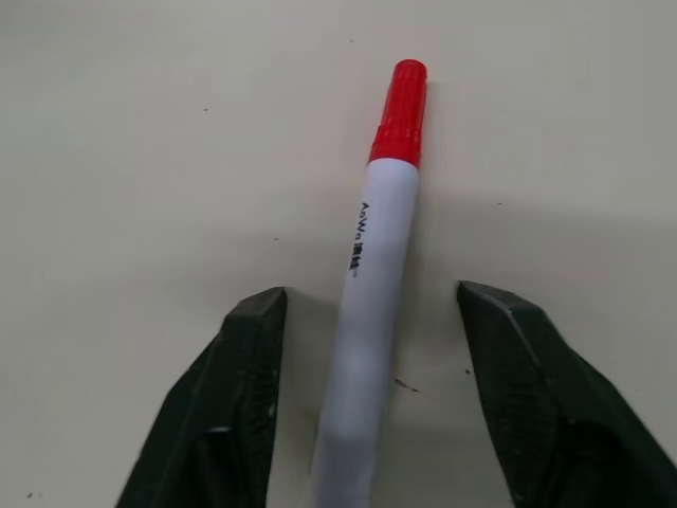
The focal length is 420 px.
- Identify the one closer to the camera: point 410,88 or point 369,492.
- point 369,492
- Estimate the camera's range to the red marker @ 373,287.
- 3.9 inches
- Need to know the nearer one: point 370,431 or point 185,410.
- point 185,410
